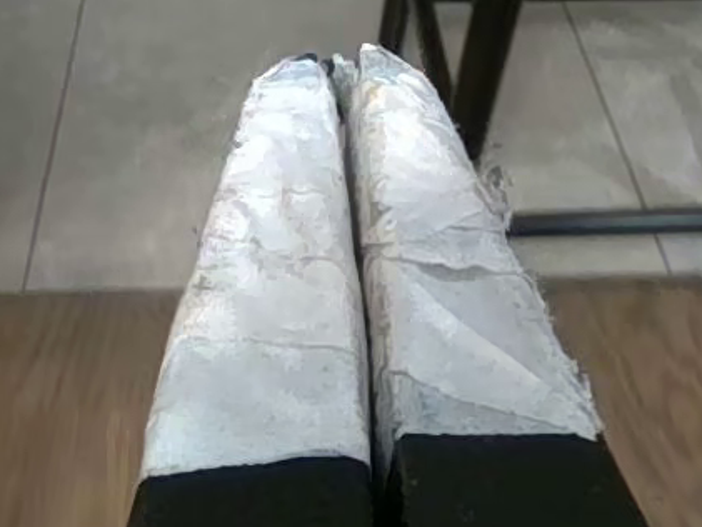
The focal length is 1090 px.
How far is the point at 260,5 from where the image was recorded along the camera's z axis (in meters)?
1.359

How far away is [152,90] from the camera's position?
1.236m

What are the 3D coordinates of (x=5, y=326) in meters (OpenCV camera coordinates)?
(-0.324, 0.058, 0.999)

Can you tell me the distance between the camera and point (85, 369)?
3.179ft

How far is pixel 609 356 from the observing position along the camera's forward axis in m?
1.006

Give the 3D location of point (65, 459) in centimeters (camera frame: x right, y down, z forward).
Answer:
(-24.0, 16.2, 90.9)

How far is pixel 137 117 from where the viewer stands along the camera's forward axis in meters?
1.202

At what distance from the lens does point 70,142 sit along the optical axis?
1172mm

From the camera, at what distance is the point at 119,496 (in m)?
0.893

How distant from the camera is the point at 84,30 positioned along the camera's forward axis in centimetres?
131.5

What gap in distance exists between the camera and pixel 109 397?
95.1 centimetres

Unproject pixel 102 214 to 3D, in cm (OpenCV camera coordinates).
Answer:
(-25.8, -5.1, 110.1)

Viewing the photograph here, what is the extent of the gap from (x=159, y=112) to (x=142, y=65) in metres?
0.092
